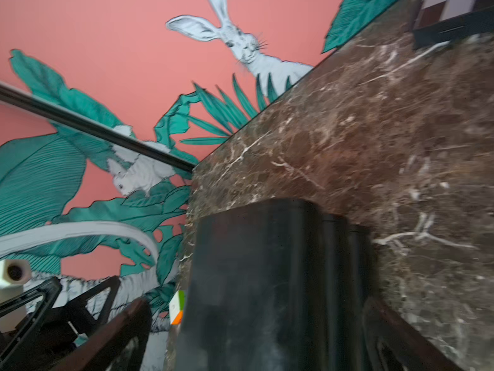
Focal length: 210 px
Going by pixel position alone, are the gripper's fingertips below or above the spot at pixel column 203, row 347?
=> Above.
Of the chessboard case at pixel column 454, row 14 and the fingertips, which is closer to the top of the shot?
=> The chessboard case at pixel column 454, row 14.
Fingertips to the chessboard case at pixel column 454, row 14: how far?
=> 389 millimeters.
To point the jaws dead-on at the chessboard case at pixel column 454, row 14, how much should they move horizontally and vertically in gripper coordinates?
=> 245 millimeters to the right, 149 millimeters up.
